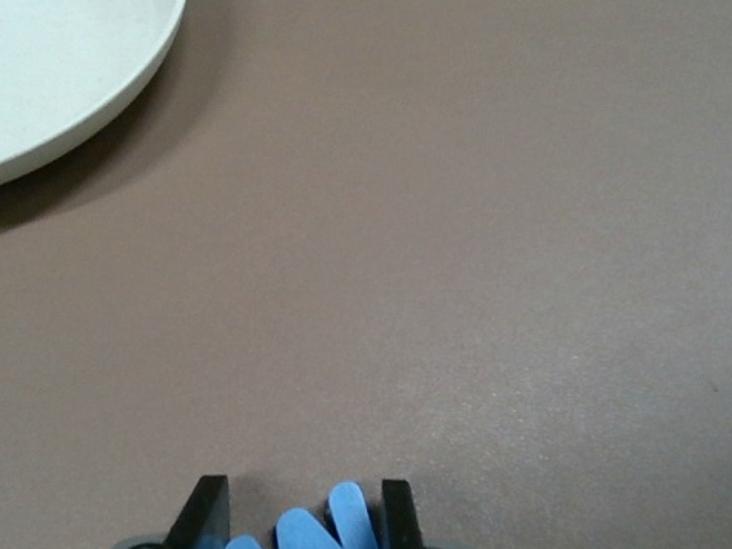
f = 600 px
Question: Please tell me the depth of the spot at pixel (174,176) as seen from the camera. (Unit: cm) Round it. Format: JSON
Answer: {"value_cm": 21}

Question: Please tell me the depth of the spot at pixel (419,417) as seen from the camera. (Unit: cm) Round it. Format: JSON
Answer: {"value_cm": 17}

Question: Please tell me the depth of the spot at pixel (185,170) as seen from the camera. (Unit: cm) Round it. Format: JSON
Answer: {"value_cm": 21}

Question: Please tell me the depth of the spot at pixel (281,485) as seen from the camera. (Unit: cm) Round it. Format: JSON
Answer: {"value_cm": 16}

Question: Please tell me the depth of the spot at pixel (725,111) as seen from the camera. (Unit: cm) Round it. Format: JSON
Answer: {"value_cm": 25}

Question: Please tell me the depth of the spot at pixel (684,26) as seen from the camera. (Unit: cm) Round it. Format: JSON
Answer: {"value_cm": 27}

